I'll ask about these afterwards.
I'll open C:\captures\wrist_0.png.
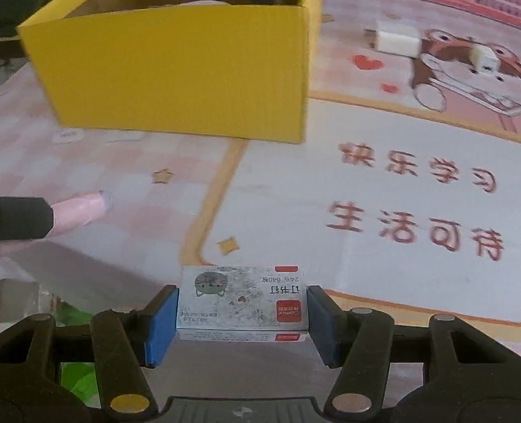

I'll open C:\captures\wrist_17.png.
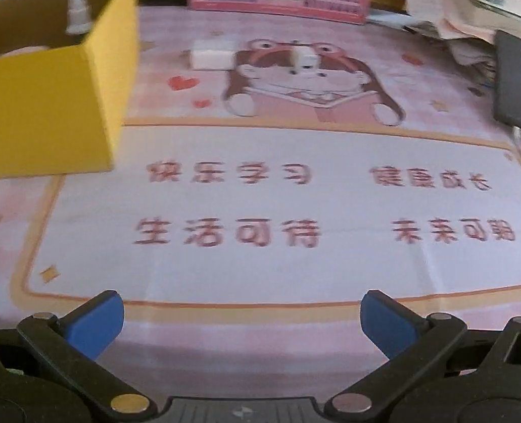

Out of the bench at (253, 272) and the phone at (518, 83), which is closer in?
bench
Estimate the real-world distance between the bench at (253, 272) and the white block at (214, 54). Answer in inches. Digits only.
11.3
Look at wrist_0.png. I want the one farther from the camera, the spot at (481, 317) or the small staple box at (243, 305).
spot at (481, 317)
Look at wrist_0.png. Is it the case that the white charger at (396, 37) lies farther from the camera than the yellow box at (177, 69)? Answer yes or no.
yes
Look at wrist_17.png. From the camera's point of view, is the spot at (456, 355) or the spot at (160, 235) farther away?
spot at (160, 235)
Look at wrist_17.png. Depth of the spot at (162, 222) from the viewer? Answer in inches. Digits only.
10.9
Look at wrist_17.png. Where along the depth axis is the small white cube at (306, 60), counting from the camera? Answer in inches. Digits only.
17.3
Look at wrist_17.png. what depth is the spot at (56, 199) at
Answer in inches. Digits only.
11.0
